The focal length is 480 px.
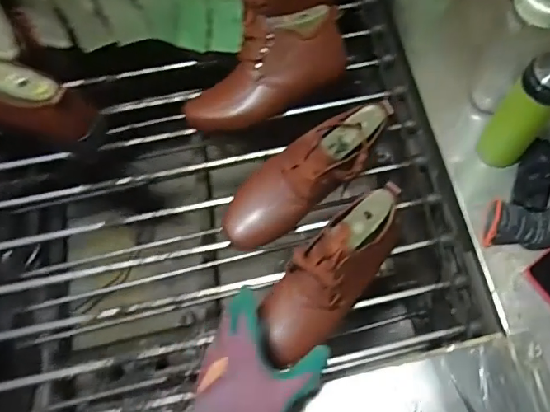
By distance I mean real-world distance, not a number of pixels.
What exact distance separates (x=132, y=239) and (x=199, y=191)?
0.220 m

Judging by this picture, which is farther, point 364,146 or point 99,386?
point 99,386

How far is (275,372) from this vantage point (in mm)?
452

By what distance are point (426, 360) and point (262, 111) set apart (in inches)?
17.08

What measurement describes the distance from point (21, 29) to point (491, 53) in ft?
2.310

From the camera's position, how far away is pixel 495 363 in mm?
581

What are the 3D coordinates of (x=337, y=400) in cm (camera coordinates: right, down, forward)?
(7.7, 23.3, 57.0)

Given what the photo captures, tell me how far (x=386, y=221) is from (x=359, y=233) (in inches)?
1.84

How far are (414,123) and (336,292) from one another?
12.57 inches

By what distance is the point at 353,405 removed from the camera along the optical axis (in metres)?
0.569

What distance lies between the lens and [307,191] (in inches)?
24.85

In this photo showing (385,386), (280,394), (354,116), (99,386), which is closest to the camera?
(280,394)

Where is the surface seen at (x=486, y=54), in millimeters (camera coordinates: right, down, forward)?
(322, -229, 691)

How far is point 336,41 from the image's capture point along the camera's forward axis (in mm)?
750

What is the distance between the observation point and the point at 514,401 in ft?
1.850

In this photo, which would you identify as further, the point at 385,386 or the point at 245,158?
the point at 245,158

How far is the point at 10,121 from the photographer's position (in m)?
0.879

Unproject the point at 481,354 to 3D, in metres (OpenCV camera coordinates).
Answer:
(0.263, 0.190, 0.583)

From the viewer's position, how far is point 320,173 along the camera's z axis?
619 millimetres

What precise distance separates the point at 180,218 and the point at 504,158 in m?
0.942

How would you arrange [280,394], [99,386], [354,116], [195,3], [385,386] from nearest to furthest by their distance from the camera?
1. [280,394]
2. [385,386]
3. [354,116]
4. [195,3]
5. [99,386]

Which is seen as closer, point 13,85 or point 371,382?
point 371,382

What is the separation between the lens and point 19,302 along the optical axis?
3.154 ft
